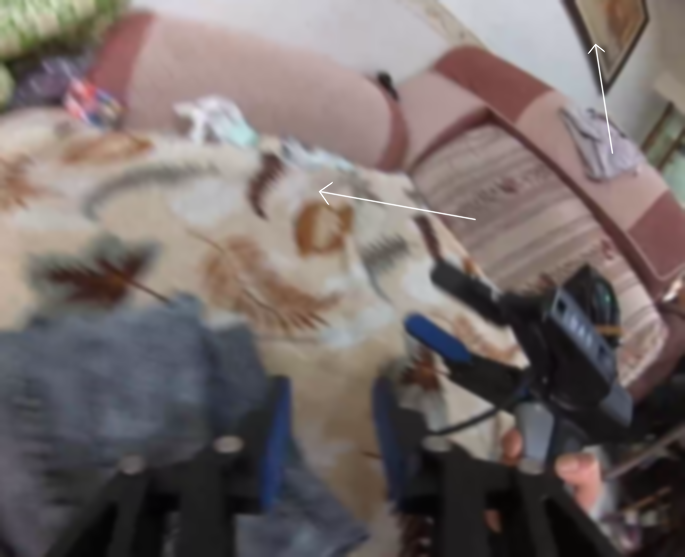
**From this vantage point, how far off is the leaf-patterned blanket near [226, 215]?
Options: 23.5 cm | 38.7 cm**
38.7 cm

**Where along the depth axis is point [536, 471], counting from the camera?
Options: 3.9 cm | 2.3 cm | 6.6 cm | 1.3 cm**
6.6 cm

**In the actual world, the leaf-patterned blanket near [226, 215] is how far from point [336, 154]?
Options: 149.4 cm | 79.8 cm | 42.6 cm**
42.6 cm

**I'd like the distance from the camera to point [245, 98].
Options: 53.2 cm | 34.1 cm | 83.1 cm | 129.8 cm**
53.2 cm

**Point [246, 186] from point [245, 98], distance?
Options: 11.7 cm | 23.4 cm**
23.4 cm

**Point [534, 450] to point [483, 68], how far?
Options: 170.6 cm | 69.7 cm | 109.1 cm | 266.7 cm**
109.1 cm

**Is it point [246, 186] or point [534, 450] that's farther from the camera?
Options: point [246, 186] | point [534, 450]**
point [246, 186]

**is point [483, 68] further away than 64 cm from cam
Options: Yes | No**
Yes

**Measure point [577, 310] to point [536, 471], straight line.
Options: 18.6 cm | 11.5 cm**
11.5 cm

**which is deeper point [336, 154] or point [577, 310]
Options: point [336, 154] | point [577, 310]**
point [336, 154]

